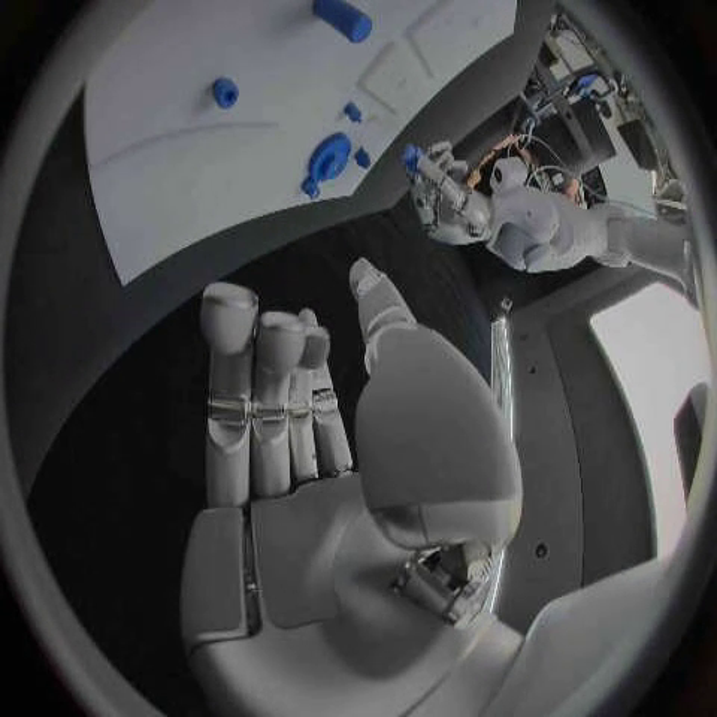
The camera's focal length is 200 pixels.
point x=525, y=302 depth value - 223 centimetres
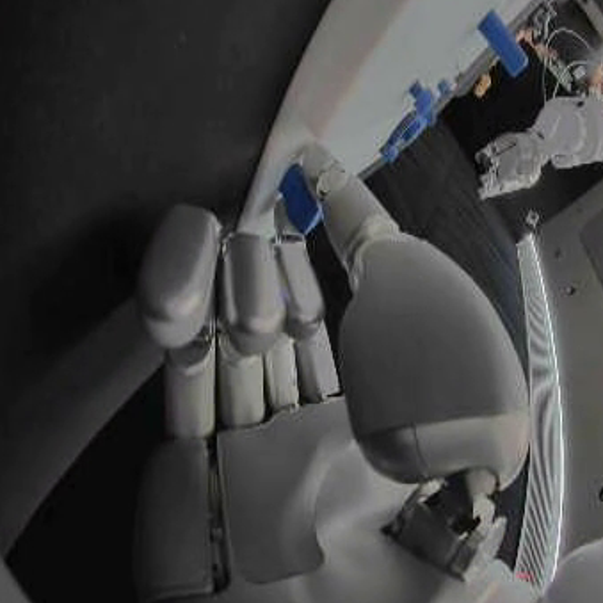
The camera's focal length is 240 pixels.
point x=417, y=50 depth value - 7 centimetres
